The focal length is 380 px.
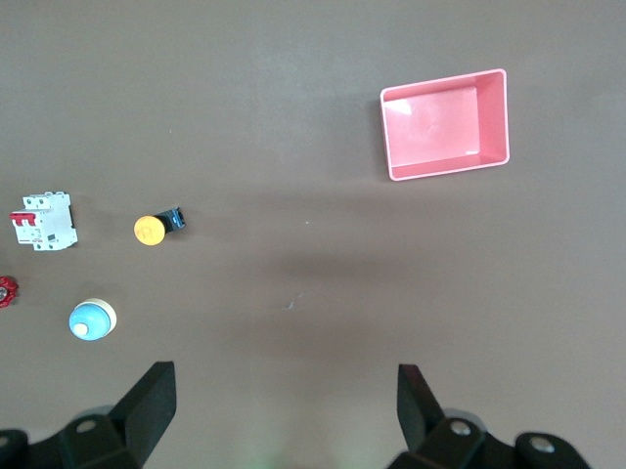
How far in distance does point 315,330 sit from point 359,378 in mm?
111

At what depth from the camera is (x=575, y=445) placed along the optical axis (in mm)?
631

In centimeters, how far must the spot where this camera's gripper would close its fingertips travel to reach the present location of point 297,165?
40.1

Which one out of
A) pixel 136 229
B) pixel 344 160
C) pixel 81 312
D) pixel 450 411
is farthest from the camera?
pixel 450 411

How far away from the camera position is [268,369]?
61.6 cm

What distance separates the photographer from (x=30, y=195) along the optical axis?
0.52m

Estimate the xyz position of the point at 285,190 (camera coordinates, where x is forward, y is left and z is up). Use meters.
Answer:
(0.541, 0.043, 0.066)

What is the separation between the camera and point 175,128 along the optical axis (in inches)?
20.65

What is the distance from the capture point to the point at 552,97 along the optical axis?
19.56 inches

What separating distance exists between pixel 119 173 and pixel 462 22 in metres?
0.51

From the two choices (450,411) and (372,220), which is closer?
(372,220)

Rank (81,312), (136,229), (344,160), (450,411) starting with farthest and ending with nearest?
(450,411) > (81,312) > (344,160) > (136,229)

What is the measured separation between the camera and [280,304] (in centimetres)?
58.6

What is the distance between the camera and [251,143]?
526 mm

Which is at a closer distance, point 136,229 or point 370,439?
point 136,229

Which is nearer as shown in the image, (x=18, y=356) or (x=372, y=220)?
(x=372, y=220)

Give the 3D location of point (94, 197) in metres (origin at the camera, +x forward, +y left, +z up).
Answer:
(0.554, 0.326, 0.056)

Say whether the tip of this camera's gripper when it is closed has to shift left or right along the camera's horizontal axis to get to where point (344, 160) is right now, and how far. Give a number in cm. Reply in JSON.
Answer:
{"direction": "right", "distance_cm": 5.2}

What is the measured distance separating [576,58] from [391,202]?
0.30m

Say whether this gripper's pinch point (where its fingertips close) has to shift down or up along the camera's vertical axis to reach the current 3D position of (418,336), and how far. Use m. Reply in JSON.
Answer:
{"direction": "down", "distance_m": 0.098}

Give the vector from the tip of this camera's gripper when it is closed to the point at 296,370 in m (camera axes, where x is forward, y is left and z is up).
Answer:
(0.451, 0.020, -0.160)

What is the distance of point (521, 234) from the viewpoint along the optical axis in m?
0.54

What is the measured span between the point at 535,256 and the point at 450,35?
1.089ft

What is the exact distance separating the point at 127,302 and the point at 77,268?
9.2 cm

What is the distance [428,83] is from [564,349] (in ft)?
1.52

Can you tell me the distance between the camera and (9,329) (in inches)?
24.22

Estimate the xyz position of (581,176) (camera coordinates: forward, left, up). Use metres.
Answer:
(0.521, -0.369, 0.083)
